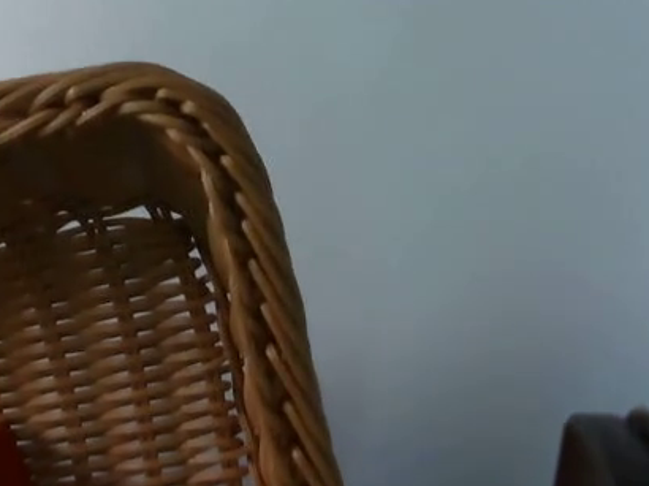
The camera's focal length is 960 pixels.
### Give me the range from the camera to the spot at 439,445. Round it. Tell me briefly.
The spot at 439,445 is at a depth of 40 cm.

### Give me the range from the camera to the spot at 580,458. Round it. Tell me briefly.
The spot at 580,458 is at a depth of 11 cm.

### Give me the range from the camera to the spot at 428,79. Round it. Tell me briefly.
The spot at 428,79 is at a depth of 41 cm.

